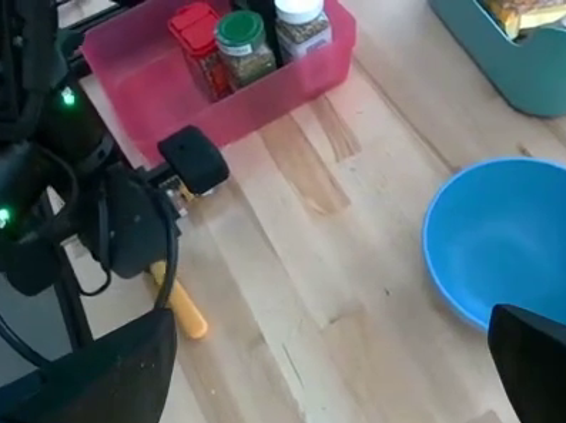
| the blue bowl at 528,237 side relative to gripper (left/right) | right |
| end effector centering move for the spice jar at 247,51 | 58 mm to the left, 79 mm up |
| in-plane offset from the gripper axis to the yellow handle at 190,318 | 108 mm to the left, 144 mm down |
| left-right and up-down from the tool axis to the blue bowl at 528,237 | 187 mm to the right, 72 mm down |
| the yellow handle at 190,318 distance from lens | 415 mm |
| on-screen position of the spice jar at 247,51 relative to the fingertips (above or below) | above |
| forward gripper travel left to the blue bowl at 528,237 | 285 mm |
